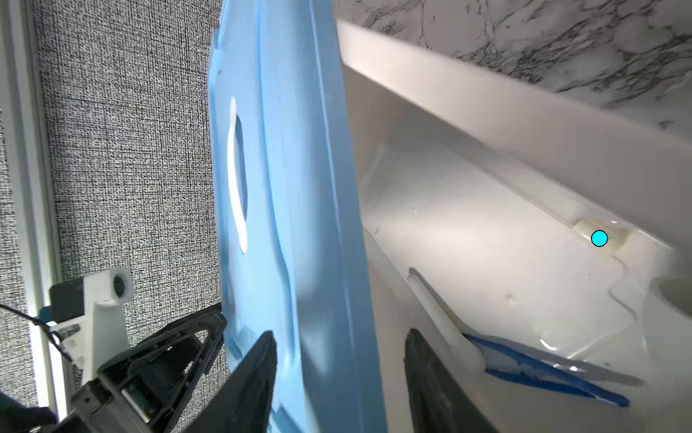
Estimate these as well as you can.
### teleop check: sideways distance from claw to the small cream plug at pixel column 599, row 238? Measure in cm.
17.7 centimetres right

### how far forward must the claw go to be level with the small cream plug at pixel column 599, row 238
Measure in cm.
about 7.1 centimetres

